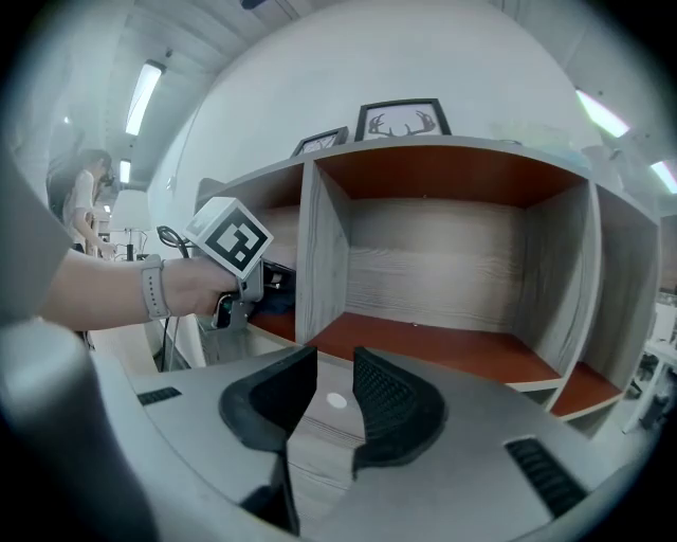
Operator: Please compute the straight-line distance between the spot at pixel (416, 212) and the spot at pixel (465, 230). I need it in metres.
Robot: 0.081
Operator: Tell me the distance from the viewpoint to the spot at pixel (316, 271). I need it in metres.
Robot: 0.182
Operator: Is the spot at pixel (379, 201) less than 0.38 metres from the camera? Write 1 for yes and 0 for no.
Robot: 1
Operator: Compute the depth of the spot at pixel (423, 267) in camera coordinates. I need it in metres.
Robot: 0.229
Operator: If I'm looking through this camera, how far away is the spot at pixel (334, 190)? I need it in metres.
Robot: 0.202
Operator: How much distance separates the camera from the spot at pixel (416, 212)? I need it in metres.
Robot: 0.227
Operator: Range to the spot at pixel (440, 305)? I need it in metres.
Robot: 0.220
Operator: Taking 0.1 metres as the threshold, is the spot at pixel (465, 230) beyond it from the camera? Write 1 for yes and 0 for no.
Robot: 1
